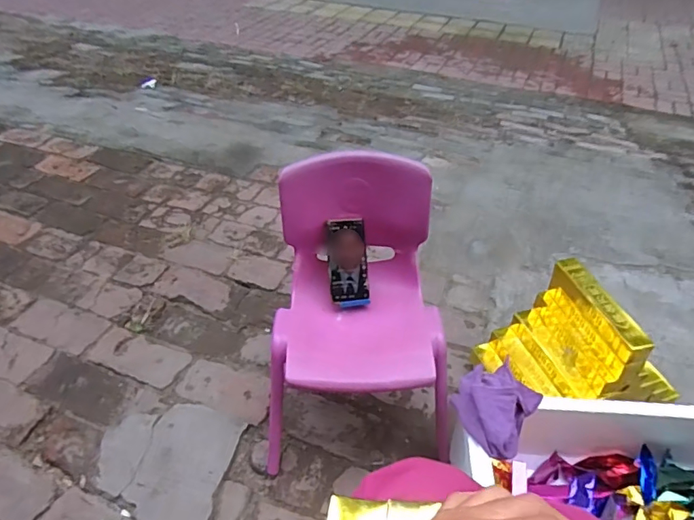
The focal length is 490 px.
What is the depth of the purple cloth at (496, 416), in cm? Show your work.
Edges: (452, 394), (516, 453)
Physical size parallel to the image plane ≈ 13.6 cm
Size in the image = √((516 - 452)² + (453 - 394)²) = 87 px
Distance = focal length · physical size / size in the image = 490 · 13.6 / 87 = 76.6 cm
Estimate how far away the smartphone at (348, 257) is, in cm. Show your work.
Edges: (343, 219), (351, 307)
Physical size parallel to the image plane ≈ 16.9 cm
Size in the image = √((351 - 343)² + (307 - 219)²) = 88 px
Distance = focal length · physical size / size in the image = 490 · 16.9 / 88 = 94.1 cm
